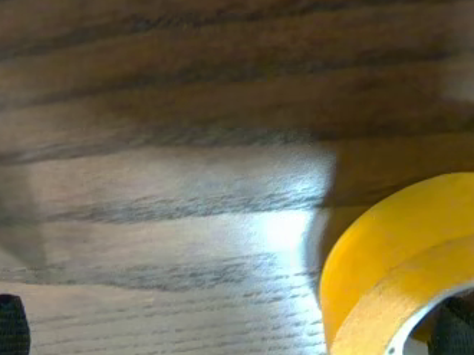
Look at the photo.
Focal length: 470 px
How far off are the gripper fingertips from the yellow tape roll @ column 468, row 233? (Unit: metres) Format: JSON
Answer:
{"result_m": 0.050}
